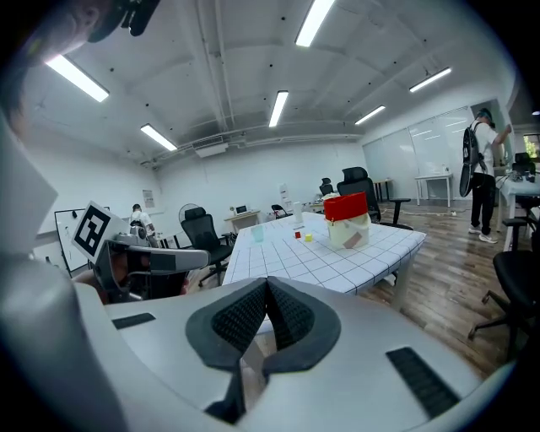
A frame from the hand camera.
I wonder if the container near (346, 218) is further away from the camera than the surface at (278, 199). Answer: no
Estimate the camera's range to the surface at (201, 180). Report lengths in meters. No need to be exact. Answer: About 3.92 meters from the camera.
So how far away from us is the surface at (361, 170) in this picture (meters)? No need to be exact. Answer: Looks like 1.29 meters.
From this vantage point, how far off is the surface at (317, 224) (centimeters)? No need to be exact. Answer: Roughly 88 centimeters from the viewpoint.
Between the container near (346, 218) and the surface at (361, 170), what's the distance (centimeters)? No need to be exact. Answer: Straight line: 129 centimeters.
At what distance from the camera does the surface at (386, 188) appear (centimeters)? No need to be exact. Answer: Roughly 382 centimeters.
